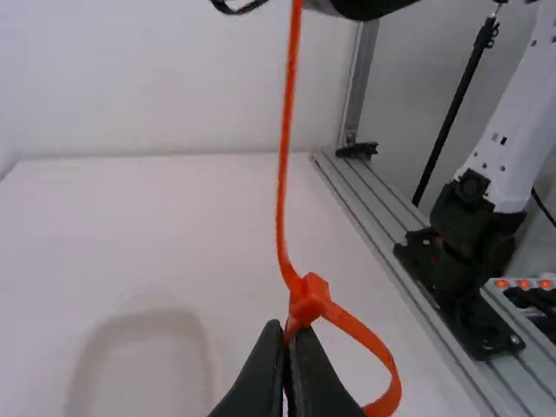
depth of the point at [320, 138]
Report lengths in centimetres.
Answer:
Maybe 91.2 centimetres.
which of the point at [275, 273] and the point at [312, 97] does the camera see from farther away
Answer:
The point at [312, 97] lies farther out.
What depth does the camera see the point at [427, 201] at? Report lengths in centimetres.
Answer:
Its depth is about 92.8 centimetres.
